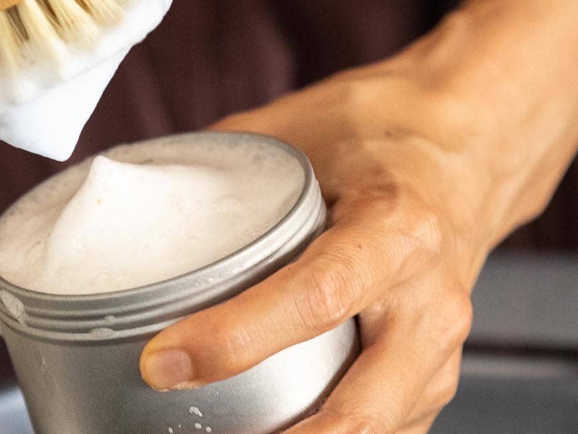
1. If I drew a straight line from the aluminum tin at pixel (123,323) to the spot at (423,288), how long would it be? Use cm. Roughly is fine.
10
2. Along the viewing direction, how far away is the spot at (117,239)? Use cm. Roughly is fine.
59
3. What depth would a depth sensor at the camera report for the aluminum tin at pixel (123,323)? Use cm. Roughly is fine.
57
